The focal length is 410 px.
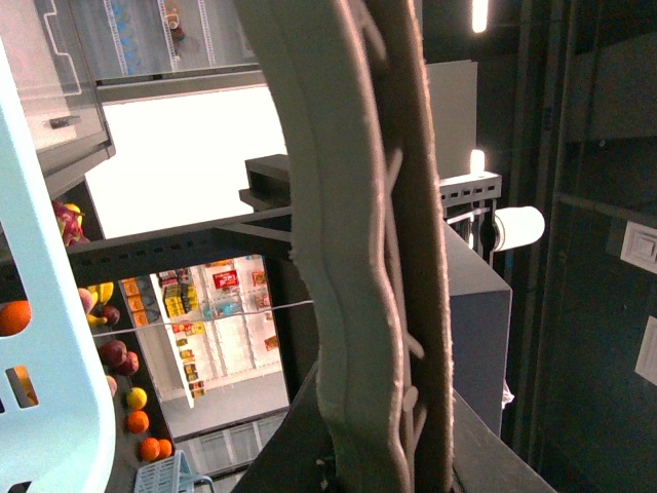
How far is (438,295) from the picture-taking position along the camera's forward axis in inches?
2.65

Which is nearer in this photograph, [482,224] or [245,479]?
[245,479]

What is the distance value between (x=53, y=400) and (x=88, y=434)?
26 mm

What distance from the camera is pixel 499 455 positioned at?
65mm

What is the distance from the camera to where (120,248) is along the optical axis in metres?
0.59

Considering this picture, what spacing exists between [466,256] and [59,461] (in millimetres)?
282

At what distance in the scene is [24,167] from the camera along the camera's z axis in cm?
18.3

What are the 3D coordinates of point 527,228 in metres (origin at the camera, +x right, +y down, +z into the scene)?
(0.384, -0.042, 0.783)

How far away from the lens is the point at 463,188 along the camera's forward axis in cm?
70.1

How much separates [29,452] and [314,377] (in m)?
0.21

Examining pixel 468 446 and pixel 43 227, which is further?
pixel 43 227

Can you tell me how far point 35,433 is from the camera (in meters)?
0.21

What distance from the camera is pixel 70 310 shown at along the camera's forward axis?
0.20m

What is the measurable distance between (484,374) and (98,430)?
0.24 m

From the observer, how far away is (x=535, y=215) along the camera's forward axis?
2.618 feet

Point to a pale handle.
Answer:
(358, 256)

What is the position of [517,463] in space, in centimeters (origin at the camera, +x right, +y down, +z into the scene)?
(3.0, 3.4, 6.4)

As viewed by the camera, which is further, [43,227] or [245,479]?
[43,227]
